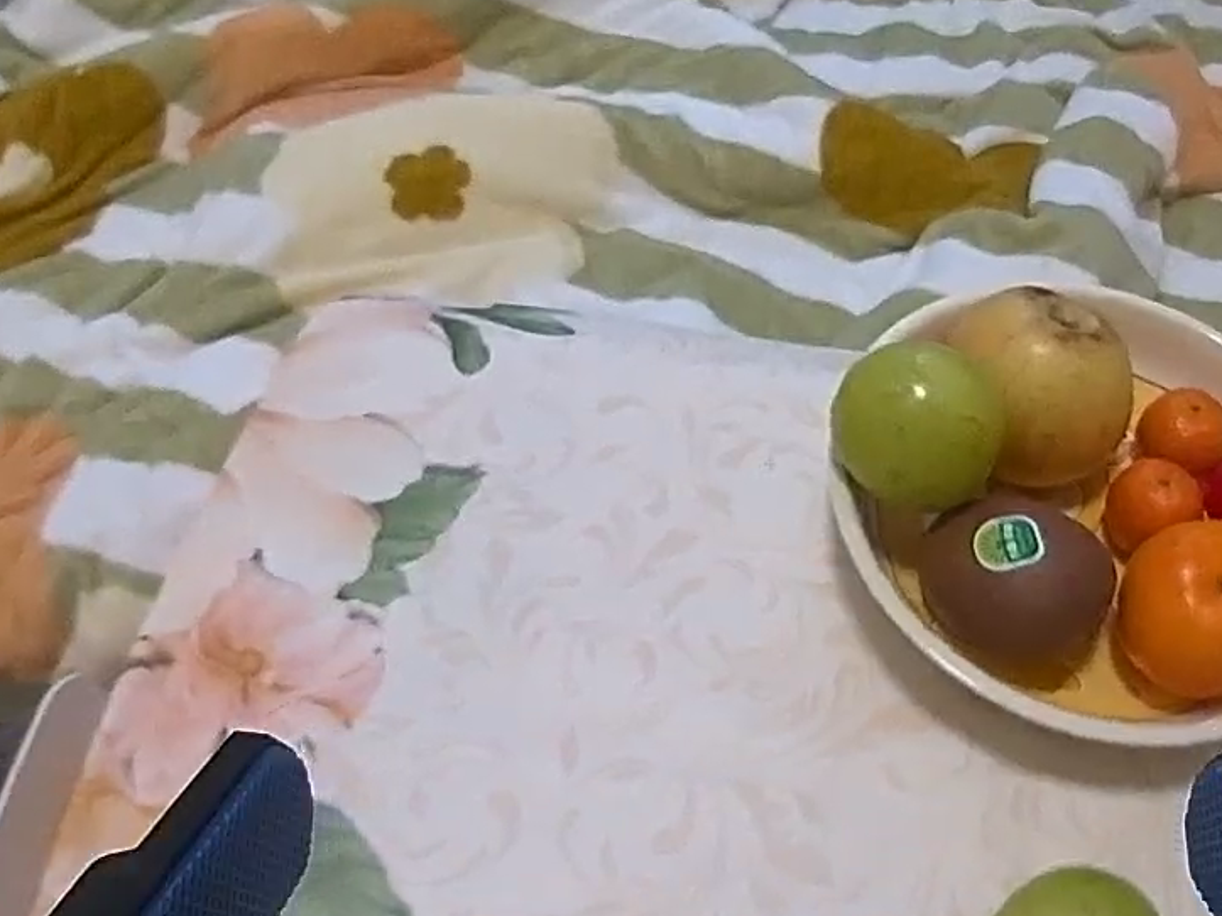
- To tow the kiwi at column 1016, row 582 further from the centre of the photo, which side of it should the rope be tied to, left or right?
- Right.
- To find the yellow pear at column 1045, row 376 in a copy of this photo rotated 180 degrees, should you look on the right or left?
- Left.
- In a NumPy image array indexed as img[row, col] with row 0 at the top, is the row index of the kiwi at column 1016, row 582 smaller than that of the yellow pear at column 1045, row 376?
- No.
